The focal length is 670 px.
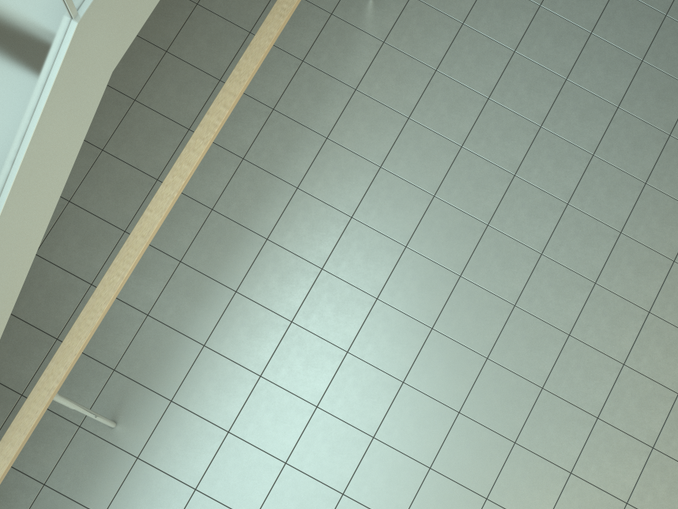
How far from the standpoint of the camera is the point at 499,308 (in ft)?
11.6

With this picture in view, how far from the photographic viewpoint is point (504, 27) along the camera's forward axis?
163 inches

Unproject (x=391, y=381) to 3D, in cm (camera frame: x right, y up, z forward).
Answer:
(27, -63, 336)

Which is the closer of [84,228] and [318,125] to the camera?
[84,228]

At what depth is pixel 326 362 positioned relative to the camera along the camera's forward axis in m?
3.39

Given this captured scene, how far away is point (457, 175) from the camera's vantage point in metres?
3.80

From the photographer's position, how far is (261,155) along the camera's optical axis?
3.80 meters

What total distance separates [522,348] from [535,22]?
1.86m

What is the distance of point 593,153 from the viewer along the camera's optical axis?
3889mm

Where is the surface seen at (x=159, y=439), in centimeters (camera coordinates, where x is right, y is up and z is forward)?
(-89, -89, 320)

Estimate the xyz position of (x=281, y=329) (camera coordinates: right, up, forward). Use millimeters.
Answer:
(-292, -375, 3442)

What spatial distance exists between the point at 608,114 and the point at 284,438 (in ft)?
8.22

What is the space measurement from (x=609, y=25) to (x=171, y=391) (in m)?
3.15

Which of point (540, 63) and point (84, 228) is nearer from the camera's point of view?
point (84, 228)

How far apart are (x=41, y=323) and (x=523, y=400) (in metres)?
2.45

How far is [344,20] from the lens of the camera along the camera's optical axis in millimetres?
4120

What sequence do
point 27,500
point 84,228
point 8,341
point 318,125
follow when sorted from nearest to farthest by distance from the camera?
point 27,500 → point 8,341 → point 84,228 → point 318,125

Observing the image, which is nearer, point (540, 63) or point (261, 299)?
point (261, 299)

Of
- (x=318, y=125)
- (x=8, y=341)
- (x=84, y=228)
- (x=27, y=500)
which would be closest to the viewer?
(x=27, y=500)

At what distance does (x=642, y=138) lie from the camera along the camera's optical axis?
393 cm

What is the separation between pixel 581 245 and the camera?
3684mm

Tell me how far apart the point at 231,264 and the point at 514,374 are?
156cm

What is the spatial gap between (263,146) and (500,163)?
1265mm
